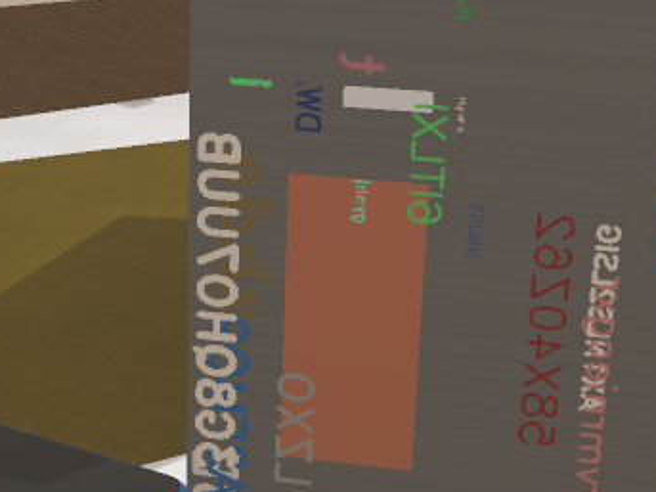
- Camera distance of the surface at column 641, row 175?
- 26.1 centimetres
- Is the distance from the camera to the surface at column 31, row 456 smaller than the distance from the camera to the box located at column 446, row 244? Yes or no?
- No
- Can you measure the box located at column 446, row 244 to the surface at column 498, row 326?
- 1.9 centimetres
- Estimate the distance from the camera to the surface at column 498, row 326.
- 27.5 centimetres
- Estimate depth: the surface at column 437, row 370.
- 28.0 centimetres
- Roughly how far is the surface at column 31, row 456 from the surface at column 503, row 458 in the actual scene?
- 14.8 centimetres
- What's the straight distance from the surface at column 314, row 98 over to the surface at column 576, row 12?
- 5.1 centimetres
- What is the true 3D distance from the surface at column 641, row 175 to the surface at column 437, row 370?
- 5.5 centimetres
